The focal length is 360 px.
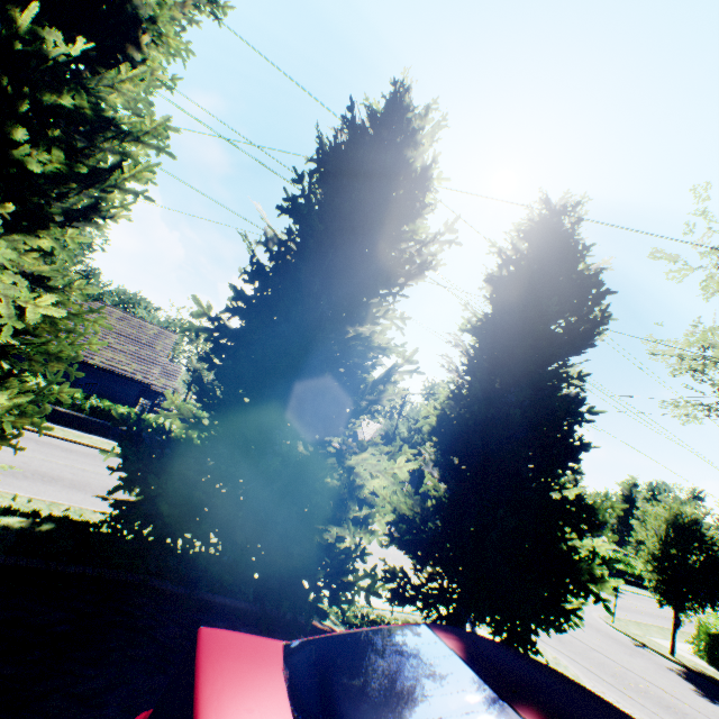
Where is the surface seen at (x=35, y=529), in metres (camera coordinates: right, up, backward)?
(-3.70, -1.94, -4.10)

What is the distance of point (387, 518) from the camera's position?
6.70 metres

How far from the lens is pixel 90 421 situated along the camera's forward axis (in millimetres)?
19000

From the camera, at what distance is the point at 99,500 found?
10.1m

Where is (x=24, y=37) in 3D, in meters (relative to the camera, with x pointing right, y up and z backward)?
(-3.80, 3.64, -4.07)

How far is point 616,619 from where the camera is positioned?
60.5 feet

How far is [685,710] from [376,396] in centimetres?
1260

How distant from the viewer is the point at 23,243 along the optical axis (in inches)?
199

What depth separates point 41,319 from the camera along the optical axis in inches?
206

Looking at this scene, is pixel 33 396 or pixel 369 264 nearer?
pixel 33 396

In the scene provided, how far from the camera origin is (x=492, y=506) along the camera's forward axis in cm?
894

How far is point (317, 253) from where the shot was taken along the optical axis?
664 cm

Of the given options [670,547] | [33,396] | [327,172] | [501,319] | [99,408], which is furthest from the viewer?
[99,408]

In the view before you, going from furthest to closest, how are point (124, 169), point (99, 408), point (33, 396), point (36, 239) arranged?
1. point (99, 408)
2. point (124, 169)
3. point (36, 239)
4. point (33, 396)

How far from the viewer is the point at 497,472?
8258mm

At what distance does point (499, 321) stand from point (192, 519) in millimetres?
7768

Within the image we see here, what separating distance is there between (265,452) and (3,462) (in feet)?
32.1

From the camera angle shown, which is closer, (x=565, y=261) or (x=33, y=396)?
(x=33, y=396)

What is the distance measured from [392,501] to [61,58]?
30.9ft

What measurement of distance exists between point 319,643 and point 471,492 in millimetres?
7839

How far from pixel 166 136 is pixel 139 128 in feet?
1.18

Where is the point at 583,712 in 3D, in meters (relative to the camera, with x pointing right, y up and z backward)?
(0.98, -1.54, -1.57)
